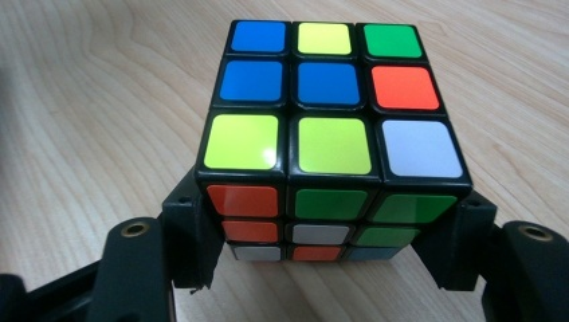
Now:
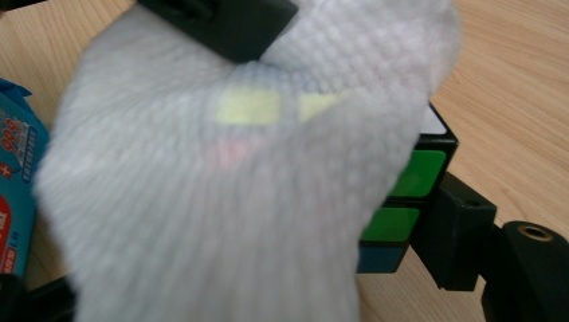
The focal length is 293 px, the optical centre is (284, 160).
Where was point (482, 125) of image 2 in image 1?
[472, 78]
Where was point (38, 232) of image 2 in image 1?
out of view
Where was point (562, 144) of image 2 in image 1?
[556, 96]
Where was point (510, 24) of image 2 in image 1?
out of view
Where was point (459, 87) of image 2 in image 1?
[447, 40]
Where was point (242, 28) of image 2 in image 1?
out of view
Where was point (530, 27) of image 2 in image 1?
out of view
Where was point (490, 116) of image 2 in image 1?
[480, 69]
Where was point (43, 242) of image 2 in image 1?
out of view
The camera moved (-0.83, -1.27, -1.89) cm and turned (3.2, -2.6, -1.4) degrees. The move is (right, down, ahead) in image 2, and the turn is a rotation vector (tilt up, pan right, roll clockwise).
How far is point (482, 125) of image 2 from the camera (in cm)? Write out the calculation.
Same point in image 1: (472, 78)
Lens distortion: small
Corrected for the turn = (472, 78) rotated by (-3.2, 2.6, 1.4) degrees = (490, 98)
Disparity in y = 98 - 125 = -27 px
Pixels from centre = 98 - 160 = -62 px
Depth = (focal length * move down - pixels from centre * move ahead) / disparity = (293 * (-1.27) - (-62) * (-1.89)) / (-27) = (-372.11 - 117.18) / (-27) = -489.29 / (-27) = 18.1 cm
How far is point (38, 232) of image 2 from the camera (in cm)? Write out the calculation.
Same point in image 1: out of view, so can't triangulate
Depth by eye ≈ 14.6 cm
